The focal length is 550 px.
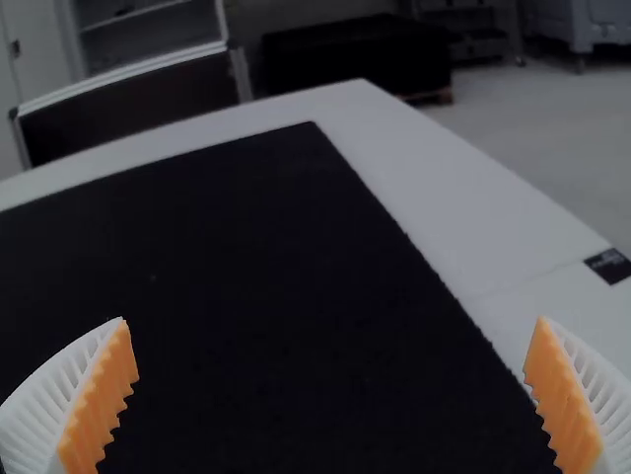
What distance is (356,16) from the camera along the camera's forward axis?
12.748ft

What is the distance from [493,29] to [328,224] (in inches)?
162.08

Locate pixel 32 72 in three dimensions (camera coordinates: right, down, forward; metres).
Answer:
(-1.982, -1.189, 3.019)

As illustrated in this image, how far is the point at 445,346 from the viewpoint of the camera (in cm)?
38.4

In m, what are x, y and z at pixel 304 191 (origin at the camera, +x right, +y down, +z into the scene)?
(-0.022, -0.067, 0.650)

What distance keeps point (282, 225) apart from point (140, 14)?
352.2 centimetres

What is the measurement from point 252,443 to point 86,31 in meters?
3.843

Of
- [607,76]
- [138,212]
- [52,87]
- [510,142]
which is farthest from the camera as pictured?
[607,76]

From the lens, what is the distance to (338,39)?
3091 mm

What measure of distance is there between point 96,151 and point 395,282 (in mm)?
802

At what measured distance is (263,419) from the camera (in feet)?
1.143

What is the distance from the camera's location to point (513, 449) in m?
0.290

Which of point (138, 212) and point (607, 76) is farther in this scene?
point (607, 76)

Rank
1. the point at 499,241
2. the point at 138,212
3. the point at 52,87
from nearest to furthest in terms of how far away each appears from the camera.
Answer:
the point at 499,241, the point at 138,212, the point at 52,87

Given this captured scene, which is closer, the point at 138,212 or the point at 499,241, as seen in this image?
the point at 499,241

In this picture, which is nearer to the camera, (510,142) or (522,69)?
(510,142)

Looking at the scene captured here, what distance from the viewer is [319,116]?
95.0cm

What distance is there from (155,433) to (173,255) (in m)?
0.251

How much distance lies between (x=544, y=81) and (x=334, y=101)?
3.211 metres

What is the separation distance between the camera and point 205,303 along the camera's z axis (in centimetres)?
47.7

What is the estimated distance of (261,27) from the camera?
12.382 feet

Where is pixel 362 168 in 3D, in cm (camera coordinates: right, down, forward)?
(5.2, -10.4, 71.8)

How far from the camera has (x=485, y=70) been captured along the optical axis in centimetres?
399.5
